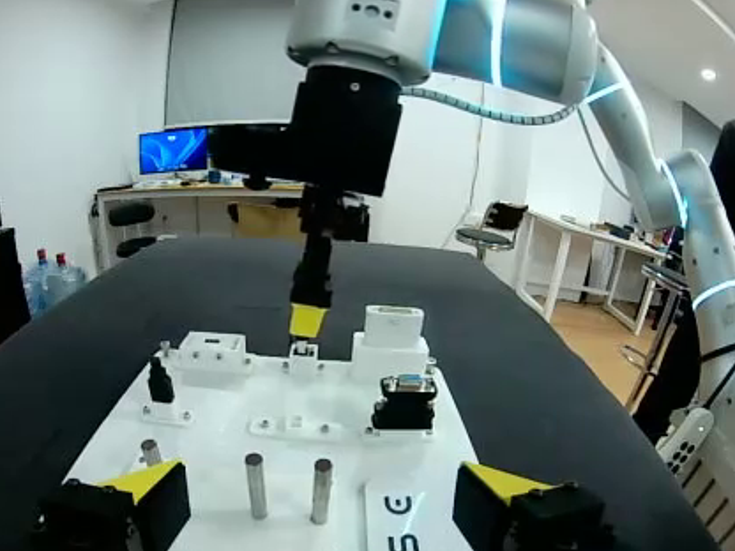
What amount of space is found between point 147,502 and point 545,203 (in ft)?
9.682

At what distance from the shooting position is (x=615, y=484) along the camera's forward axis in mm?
192

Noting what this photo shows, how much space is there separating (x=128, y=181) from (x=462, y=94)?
8.955 ft

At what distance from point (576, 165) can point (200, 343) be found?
299.3 cm

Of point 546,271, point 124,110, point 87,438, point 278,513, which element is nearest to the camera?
point 278,513

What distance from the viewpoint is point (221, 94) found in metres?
2.820

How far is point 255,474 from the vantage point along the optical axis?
0.140 m

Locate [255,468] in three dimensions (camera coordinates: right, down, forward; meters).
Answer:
(-0.047, 0.082, 0.139)

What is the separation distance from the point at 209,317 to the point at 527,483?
1.239 ft

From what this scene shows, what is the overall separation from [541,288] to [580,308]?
0.515 m

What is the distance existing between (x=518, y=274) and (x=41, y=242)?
3.426m

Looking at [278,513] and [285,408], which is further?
[285,408]

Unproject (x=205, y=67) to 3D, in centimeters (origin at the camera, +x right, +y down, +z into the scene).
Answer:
(-134.5, -192.5, 274.0)

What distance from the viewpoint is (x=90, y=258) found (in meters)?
2.110

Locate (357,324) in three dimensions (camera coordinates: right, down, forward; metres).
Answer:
(-0.010, 0.053, 0.406)

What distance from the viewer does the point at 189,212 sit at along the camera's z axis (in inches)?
107.49

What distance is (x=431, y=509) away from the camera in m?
0.170

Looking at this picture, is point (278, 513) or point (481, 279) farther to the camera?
point (481, 279)

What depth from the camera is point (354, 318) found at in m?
0.418

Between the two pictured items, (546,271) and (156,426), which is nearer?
(156,426)

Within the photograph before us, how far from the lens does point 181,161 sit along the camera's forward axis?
263.0cm

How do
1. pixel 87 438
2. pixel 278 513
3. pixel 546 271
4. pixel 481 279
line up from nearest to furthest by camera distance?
pixel 278 513 → pixel 87 438 → pixel 481 279 → pixel 546 271

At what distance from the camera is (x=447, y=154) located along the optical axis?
2.866 meters
